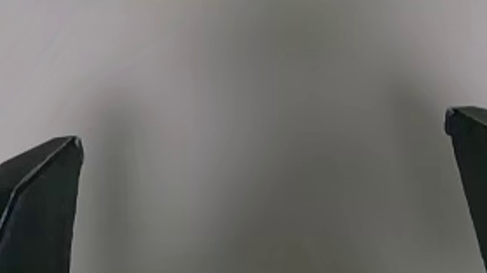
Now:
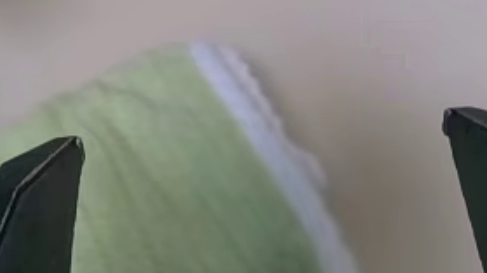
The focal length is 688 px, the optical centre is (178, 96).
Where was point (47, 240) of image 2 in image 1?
on the gripper
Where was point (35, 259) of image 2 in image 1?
on the gripper
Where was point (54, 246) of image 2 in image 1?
on the gripper
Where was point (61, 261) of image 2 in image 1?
on the gripper
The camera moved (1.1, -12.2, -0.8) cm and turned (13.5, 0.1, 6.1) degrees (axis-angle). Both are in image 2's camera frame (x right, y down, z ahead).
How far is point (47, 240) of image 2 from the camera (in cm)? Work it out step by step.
Match in image 1: it moves with the camera, so can't triangulate
Depth by eye ≈ 10.7 cm
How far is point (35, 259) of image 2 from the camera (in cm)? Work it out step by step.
Match in image 1: it moves with the camera, so can't triangulate
Depth by eye ≈ 10.1 cm
